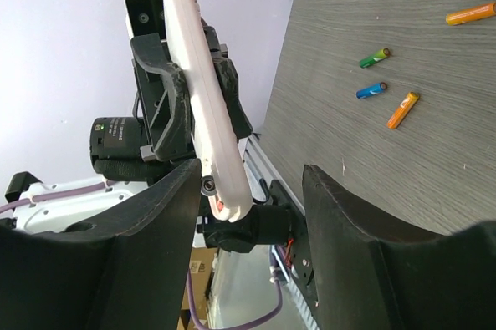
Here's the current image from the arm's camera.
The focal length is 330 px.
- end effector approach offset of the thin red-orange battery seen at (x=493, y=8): 14.7 centimeters.
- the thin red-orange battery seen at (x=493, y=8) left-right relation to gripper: Right.
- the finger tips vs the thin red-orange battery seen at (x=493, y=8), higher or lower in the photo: Lower.
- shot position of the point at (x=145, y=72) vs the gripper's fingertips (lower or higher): Higher.
